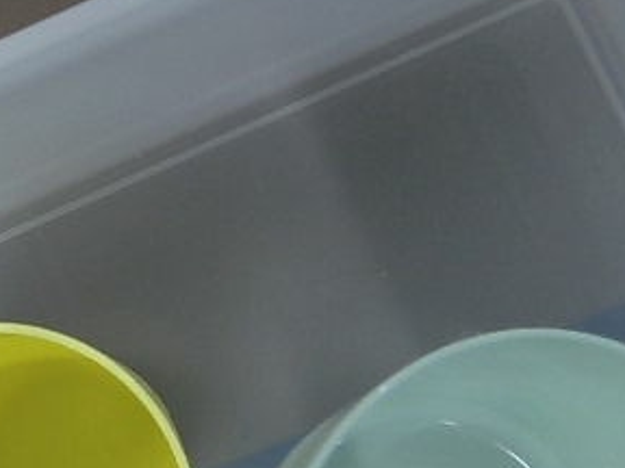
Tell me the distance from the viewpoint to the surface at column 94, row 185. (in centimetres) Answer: about 26.7 cm
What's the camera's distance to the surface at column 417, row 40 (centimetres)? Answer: about 27.5 cm
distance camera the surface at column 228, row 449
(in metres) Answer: about 0.265 m
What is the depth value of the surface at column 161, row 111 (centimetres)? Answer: about 25.5 cm
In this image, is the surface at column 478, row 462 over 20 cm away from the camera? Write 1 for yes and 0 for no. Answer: 1
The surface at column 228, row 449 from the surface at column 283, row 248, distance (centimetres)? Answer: about 5.4 cm
